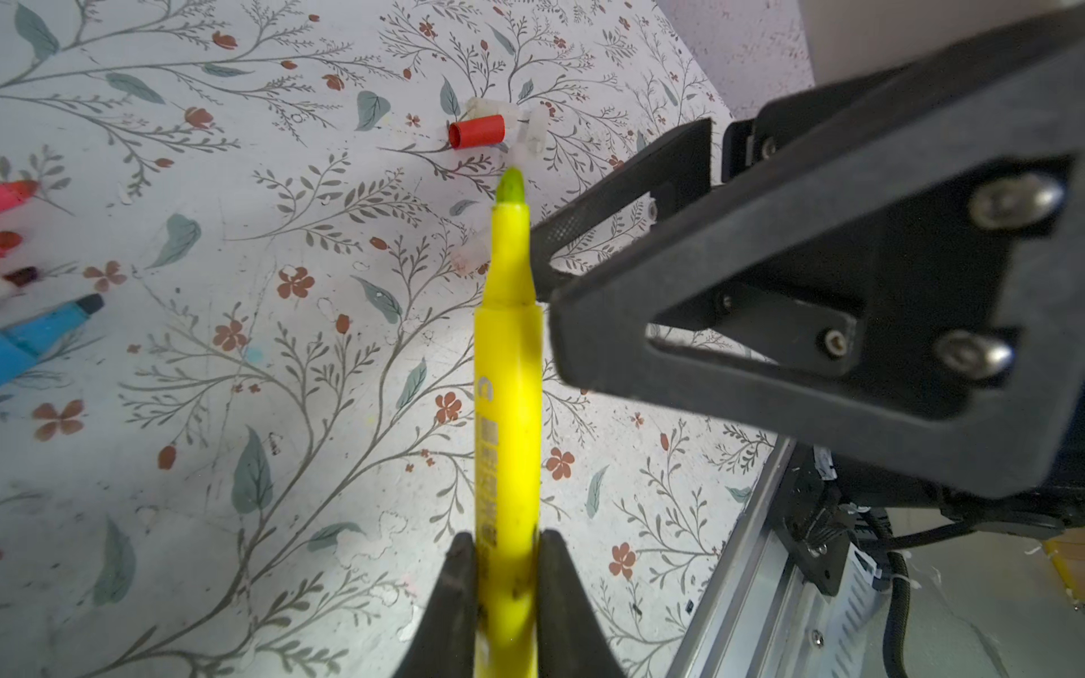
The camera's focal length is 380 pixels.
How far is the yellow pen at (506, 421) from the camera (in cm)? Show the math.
Physical span ≈ 1.4 cm
Endpoints: (475, 421), (541, 421)
Span in pixels = 541 - 475 = 66 px
Distance = focal length * physical span / span in pixels = 380 * 1.4 / 66 = 8.1 cm
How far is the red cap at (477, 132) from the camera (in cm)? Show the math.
Physical span ≈ 4.1 cm
Endpoints: (449, 138), (505, 127)
Span in pixels = sqrt((505 - 449)^2 + (138 - 127)^2) = 57 px
Distance = focal length * physical span / span in pixels = 380 * 4.1 / 57 = 27.3 cm
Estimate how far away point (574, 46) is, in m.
0.367
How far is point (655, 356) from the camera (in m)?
0.065
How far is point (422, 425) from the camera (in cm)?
19.5
